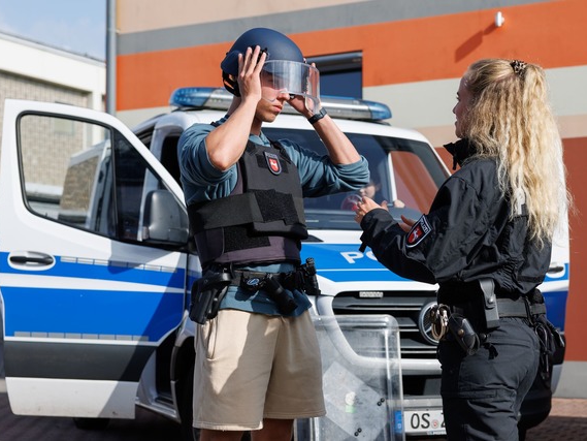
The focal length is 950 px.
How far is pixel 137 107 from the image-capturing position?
11393mm

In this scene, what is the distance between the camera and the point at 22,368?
219 inches

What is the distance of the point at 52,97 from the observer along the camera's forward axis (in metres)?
26.7

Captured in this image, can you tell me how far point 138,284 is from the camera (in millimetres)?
5461

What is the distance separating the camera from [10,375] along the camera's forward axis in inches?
218

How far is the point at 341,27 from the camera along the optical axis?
1044 centimetres

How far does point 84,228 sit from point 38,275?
384 millimetres

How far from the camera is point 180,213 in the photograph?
17.3 ft

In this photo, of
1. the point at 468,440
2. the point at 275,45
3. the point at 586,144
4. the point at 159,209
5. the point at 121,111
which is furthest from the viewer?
the point at 121,111

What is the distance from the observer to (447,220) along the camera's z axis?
9.12ft

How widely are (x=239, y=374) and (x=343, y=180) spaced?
0.90 meters

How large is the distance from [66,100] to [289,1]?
17860mm

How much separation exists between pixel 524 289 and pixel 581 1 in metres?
7.04

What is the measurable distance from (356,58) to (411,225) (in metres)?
7.43

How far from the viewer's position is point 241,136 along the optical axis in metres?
3.05

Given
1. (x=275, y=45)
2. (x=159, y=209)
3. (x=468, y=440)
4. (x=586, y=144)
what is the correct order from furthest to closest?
(x=586, y=144)
(x=159, y=209)
(x=275, y=45)
(x=468, y=440)

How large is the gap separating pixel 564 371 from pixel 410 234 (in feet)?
21.7

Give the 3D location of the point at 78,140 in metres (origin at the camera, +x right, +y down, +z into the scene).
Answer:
(-3.02, -1.12, 13.47)

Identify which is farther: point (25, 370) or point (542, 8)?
point (542, 8)

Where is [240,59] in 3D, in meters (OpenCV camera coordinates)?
(-0.18, -0.54, 3.23)

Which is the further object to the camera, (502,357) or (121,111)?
(121,111)

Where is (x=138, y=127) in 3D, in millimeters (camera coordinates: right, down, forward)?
(-1092, -655, 6749)

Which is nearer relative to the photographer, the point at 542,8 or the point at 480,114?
the point at 480,114
